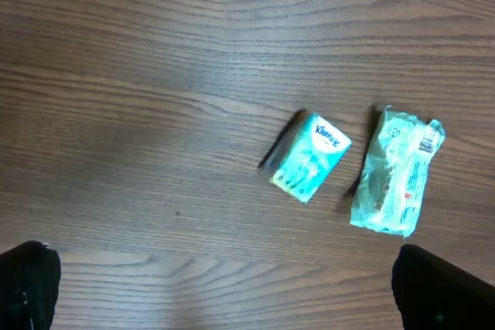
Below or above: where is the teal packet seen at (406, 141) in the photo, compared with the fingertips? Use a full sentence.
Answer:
The teal packet seen at (406, 141) appears above the fingertips in the photo.
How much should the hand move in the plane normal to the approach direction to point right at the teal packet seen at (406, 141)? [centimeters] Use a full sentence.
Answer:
The in-plane displacement from the gripper axis to the teal packet seen at (406, 141) amounts to 18 centimeters to the right and 9 centimeters down.
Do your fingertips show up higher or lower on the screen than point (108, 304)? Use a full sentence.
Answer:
In the shot, the fingertips appear higher than point (108, 304).
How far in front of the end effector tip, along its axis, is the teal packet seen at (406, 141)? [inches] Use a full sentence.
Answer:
The forward offset of the teal packet seen at (406, 141) from the gripper's fingertips along the gripper's pointing direction is 9 inches.
